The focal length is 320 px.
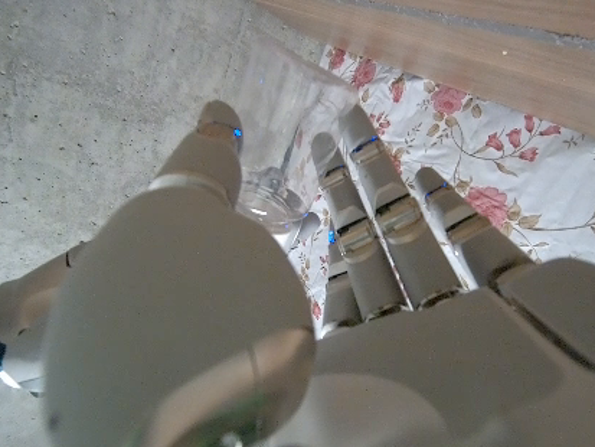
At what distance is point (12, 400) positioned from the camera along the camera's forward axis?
873mm

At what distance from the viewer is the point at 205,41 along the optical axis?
2.328 feet

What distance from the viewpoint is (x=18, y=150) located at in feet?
2.064

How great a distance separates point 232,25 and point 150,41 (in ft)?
0.566

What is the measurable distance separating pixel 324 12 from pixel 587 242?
464 mm

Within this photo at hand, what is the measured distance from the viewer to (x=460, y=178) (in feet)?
1.703

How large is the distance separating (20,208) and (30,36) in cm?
29.4

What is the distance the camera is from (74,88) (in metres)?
0.631

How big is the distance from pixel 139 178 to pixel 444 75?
2.167 feet

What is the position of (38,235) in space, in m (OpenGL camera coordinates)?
(-0.540, -0.026, -0.714)

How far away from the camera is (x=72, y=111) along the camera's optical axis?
0.645 m

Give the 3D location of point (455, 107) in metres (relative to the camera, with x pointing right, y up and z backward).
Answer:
(0.270, 0.180, -0.534)

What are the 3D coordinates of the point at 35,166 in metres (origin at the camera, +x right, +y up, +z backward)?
(-0.496, 0.098, -0.655)

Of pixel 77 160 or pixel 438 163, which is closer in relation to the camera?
pixel 438 163

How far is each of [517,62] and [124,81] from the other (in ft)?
2.195

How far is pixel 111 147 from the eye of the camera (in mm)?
709

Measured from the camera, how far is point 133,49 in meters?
0.651

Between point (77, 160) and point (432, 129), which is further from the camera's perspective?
point (77, 160)

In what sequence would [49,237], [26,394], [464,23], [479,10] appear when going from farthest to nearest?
[26,394]
[49,237]
[464,23]
[479,10]

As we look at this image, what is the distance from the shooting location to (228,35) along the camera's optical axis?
72.8 centimetres

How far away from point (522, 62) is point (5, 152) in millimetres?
801

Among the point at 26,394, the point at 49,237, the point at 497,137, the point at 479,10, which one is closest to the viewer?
the point at 479,10

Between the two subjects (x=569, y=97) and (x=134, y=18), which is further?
(x=134, y=18)
